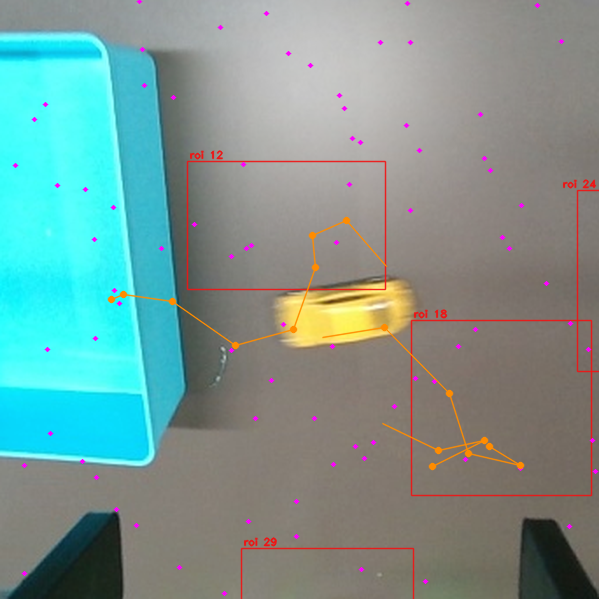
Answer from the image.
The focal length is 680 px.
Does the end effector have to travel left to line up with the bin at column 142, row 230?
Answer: yes
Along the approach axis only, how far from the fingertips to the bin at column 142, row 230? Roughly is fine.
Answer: 352 mm
